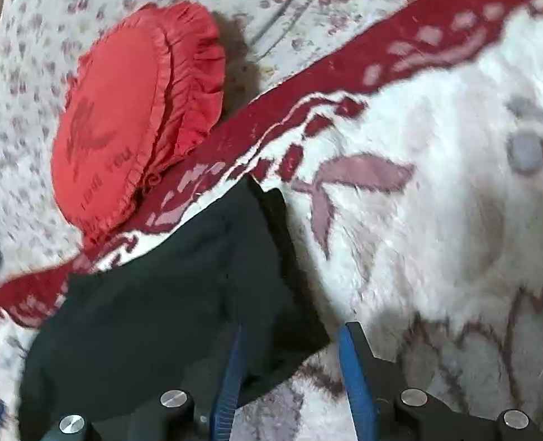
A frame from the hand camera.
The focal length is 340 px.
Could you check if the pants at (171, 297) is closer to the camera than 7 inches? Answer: no
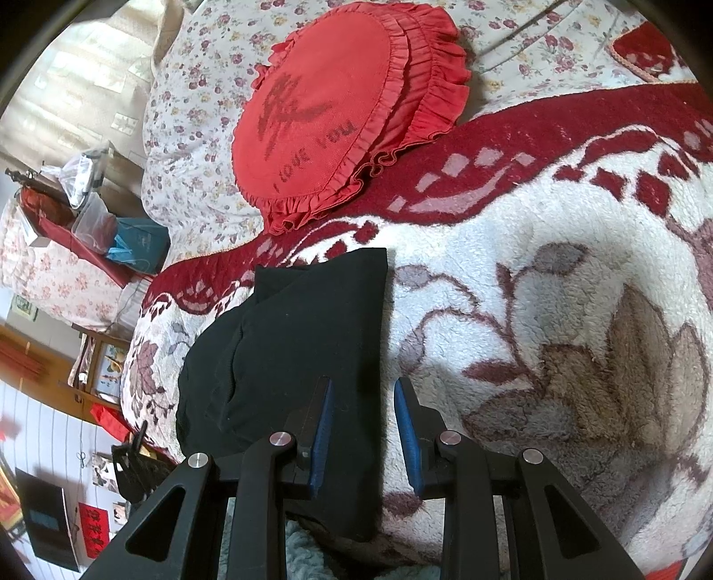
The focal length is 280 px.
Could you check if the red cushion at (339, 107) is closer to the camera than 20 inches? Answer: yes
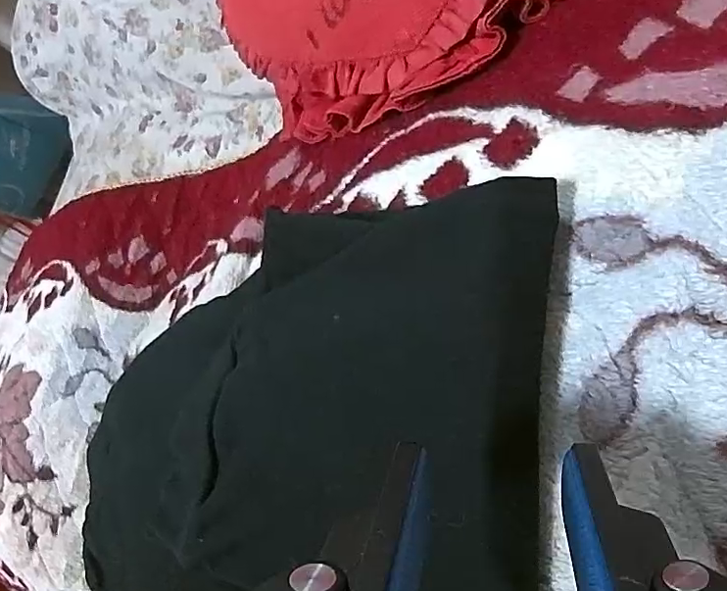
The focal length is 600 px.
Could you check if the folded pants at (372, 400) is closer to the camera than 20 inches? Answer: yes
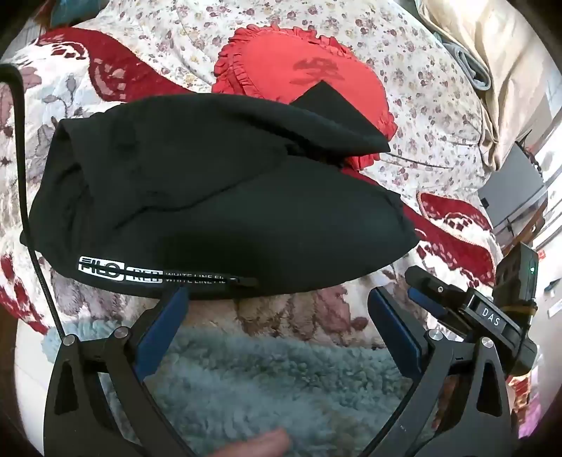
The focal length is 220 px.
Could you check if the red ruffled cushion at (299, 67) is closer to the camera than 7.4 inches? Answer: no
